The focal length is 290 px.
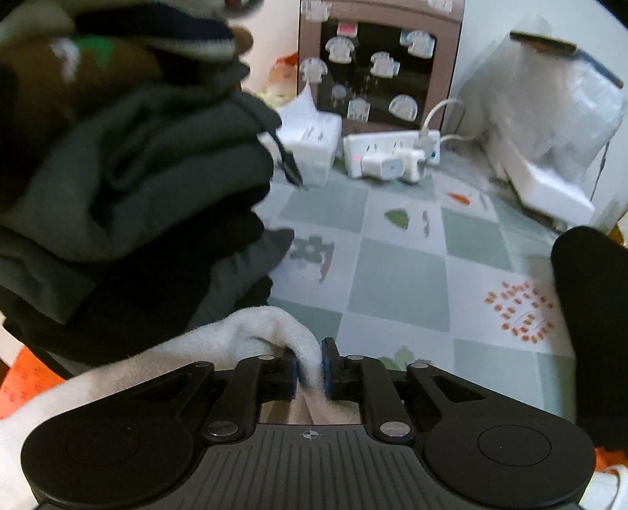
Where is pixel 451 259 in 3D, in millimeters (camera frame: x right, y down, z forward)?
(153, -14, 297)

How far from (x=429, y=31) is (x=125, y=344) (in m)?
0.556

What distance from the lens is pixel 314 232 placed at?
1.025 feet

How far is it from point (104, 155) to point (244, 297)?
0.147m

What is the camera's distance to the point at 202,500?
36 mm

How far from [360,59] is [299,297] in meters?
0.422

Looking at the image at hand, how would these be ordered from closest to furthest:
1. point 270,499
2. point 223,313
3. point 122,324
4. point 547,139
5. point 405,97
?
point 270,499
point 122,324
point 223,313
point 547,139
point 405,97

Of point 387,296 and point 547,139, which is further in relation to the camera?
point 547,139

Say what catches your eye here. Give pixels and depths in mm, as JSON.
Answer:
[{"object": "table", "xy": [397, 275], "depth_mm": 277}]

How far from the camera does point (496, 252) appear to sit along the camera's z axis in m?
0.311

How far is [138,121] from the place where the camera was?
0.088 meters

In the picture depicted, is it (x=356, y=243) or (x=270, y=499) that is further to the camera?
(x=356, y=243)

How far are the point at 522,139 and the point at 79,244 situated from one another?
1.782 ft

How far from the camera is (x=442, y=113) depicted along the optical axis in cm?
43.6

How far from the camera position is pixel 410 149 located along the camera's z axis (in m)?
0.391

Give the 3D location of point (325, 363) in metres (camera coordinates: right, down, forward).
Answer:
(0.006, 0.036, 0.114)

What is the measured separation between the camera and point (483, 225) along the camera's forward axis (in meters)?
0.348

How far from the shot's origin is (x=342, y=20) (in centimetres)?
35.5
